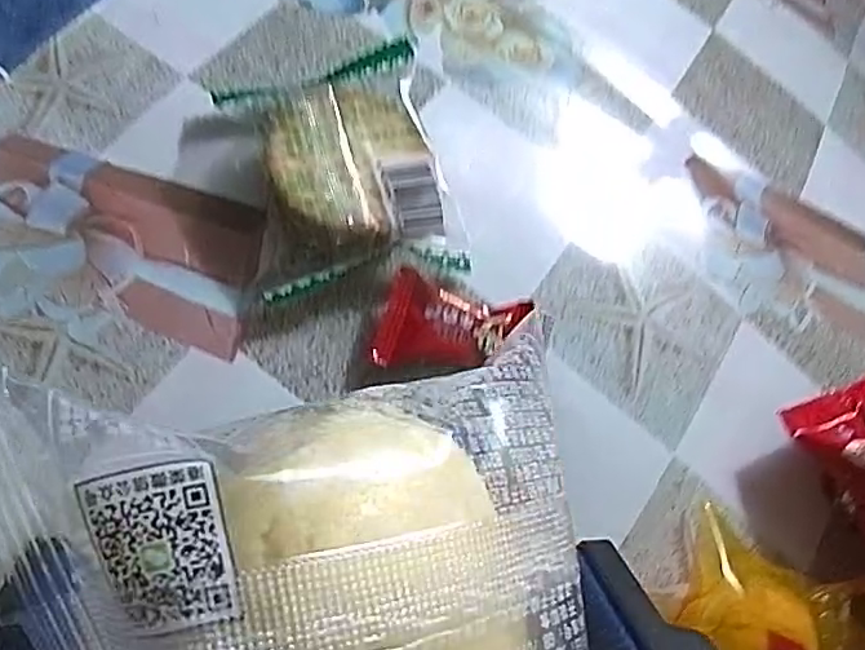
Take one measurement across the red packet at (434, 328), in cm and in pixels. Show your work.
True span ≈ 3.4 cm
Endpoints: (380, 312), (496, 347)
Apparent span = sqrt((496 - 380)^2 + (347 - 312)^2) = 121 px
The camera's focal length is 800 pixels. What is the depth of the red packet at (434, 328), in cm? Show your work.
Distance = focal length * true span / apparent span = 800 * 3.4 / 121 = 22.5 cm
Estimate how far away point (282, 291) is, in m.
0.229
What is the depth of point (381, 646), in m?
0.093
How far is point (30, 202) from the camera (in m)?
0.232
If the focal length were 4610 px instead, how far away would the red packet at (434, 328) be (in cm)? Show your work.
Distance = focal length * true span / apparent span = 4610 * 3.4 / 121 = 129.5 cm
